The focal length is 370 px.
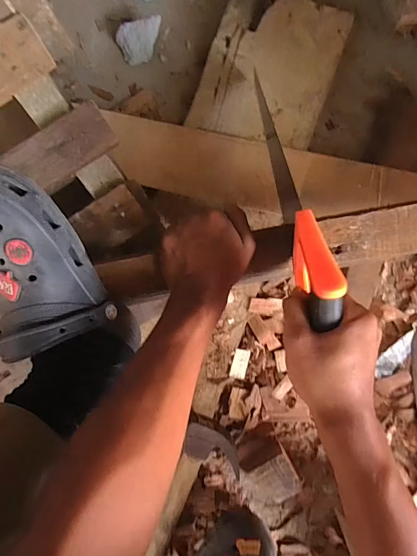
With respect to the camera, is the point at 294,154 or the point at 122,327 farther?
the point at 294,154

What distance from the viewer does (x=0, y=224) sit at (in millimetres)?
297

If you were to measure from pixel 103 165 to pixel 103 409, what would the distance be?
302mm

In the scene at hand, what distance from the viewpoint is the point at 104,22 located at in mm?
605

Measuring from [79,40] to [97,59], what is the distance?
0.144ft

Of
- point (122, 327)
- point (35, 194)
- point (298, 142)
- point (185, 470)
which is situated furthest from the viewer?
point (298, 142)

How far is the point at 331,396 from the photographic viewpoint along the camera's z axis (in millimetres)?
280

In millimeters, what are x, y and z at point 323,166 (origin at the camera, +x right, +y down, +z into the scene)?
(165, -161, 526)

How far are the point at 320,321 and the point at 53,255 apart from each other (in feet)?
0.77

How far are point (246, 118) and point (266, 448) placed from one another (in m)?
0.48

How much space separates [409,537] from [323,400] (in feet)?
0.32

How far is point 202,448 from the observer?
1.561 feet

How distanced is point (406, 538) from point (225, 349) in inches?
11.82

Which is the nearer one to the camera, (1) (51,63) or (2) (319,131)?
(1) (51,63)

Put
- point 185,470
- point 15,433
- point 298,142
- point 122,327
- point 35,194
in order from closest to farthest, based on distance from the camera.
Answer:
point 15,433, point 35,194, point 122,327, point 185,470, point 298,142

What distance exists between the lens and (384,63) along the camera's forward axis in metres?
0.57

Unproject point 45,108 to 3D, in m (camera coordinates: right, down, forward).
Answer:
(-0.193, -0.201, 0.432)

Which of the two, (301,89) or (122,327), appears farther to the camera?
(301,89)

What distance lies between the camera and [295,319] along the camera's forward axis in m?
0.30

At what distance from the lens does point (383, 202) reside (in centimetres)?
51.5

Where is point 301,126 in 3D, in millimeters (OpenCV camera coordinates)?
(138, -224, 540)

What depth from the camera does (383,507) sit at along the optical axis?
25.0cm

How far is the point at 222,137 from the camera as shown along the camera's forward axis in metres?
0.54
